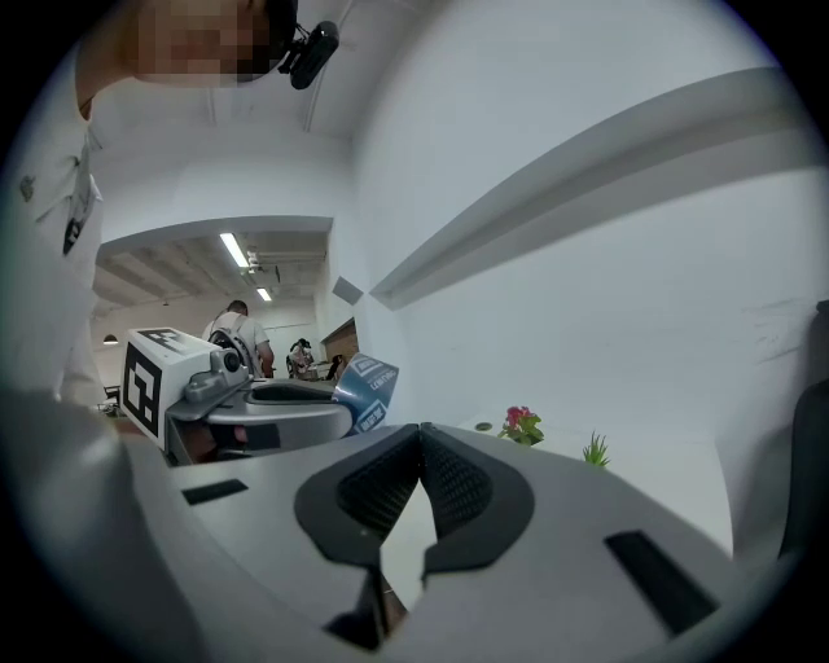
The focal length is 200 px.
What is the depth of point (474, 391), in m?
0.785
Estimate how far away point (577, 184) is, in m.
0.348
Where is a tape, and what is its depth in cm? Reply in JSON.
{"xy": [365, 390], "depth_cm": 14.4}
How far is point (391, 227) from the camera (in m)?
0.893
